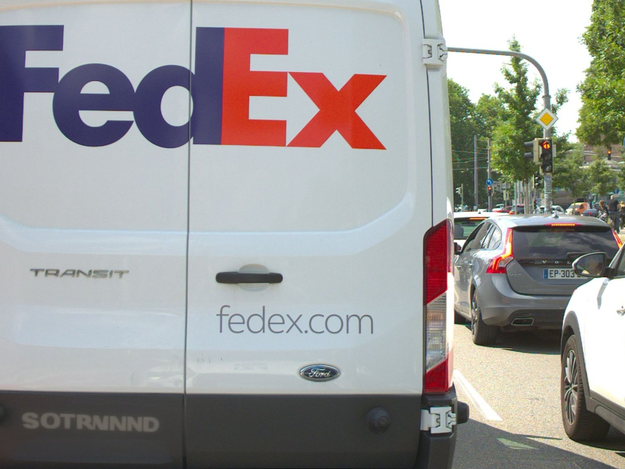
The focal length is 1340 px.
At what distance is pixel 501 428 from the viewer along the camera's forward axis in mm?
9491

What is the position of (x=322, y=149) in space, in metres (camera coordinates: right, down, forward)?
(0.03, -0.30, 4.79)

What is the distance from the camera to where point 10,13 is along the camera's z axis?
4837mm

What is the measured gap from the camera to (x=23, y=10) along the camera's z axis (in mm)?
4886

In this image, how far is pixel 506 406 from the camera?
10.5 meters

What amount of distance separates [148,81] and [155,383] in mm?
1078

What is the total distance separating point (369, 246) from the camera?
4804 mm

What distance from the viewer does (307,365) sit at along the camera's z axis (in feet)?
15.5

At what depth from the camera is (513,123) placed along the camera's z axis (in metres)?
42.8

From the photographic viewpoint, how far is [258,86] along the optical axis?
15.9 ft

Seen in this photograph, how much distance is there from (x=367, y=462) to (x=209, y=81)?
1462 mm

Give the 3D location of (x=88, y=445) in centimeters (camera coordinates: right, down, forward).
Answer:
(-79, 74, 474)

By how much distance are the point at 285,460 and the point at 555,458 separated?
13.4 ft

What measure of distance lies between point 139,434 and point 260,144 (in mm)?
1110

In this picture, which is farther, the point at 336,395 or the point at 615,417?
the point at 615,417

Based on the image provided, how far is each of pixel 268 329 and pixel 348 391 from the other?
0.36 meters

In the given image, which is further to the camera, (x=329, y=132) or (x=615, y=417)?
(x=615, y=417)

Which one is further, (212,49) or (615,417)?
(615,417)

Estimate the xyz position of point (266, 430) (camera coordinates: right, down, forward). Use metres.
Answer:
(-0.16, 0.68, 4.69)

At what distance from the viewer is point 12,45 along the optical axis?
485 centimetres

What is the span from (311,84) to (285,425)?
1206 mm
